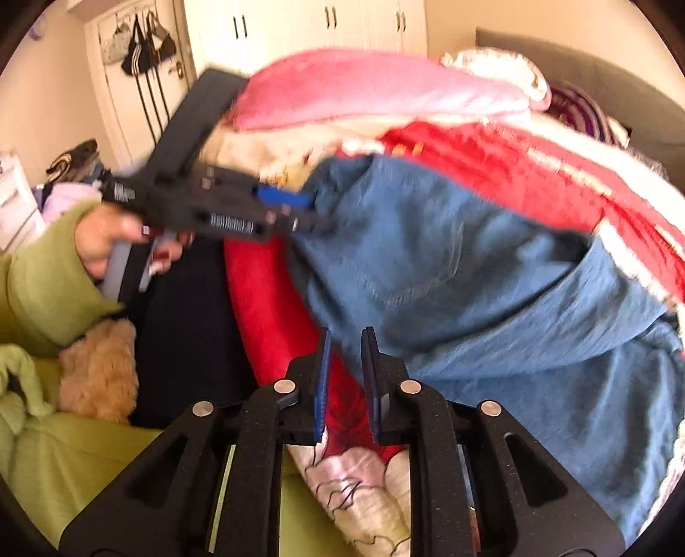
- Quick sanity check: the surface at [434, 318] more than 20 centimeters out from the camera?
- no
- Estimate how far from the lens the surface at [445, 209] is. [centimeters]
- 20.9 centimeters
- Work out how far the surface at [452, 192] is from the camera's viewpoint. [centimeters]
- 21.6 centimeters
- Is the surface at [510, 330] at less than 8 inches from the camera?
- yes
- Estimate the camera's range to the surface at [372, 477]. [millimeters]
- 117 millimeters
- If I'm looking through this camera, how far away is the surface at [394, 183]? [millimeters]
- 221 millimeters
